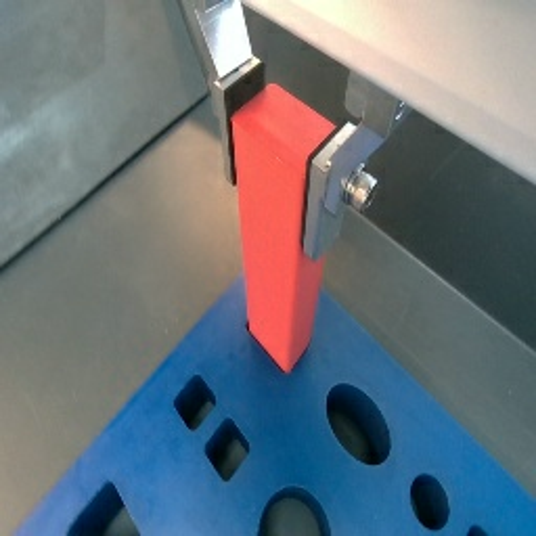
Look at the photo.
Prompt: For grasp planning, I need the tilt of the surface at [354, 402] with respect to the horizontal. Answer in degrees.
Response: Around 86 deg.

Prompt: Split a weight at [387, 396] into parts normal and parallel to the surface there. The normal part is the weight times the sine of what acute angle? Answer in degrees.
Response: Around 87 deg.

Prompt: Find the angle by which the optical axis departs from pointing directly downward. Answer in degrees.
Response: Around 33 deg.

